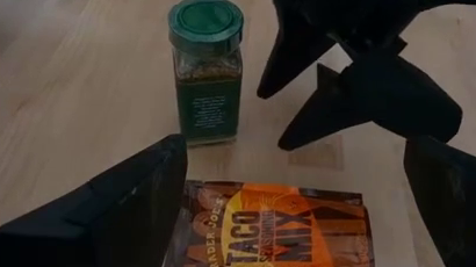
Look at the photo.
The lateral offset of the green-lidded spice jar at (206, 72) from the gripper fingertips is 45 mm to the left.
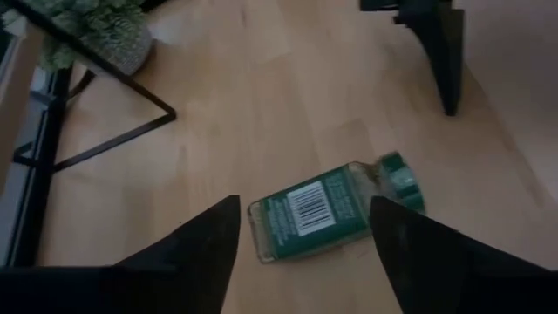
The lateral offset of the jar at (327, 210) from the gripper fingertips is 17 mm to the right.
